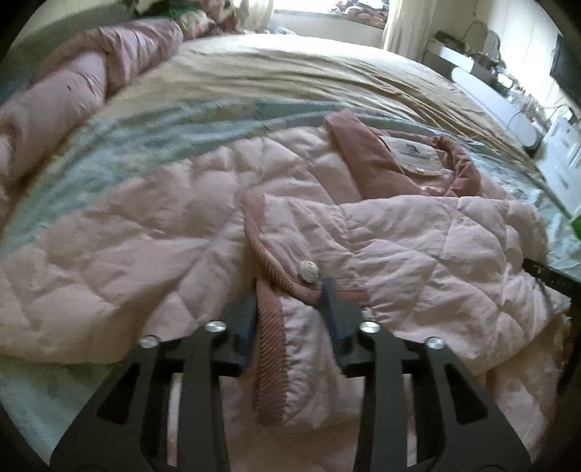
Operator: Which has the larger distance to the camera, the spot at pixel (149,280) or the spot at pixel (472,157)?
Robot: the spot at pixel (472,157)
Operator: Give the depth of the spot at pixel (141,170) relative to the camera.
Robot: 24.9cm
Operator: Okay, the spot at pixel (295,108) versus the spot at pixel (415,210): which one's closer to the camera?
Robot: the spot at pixel (415,210)
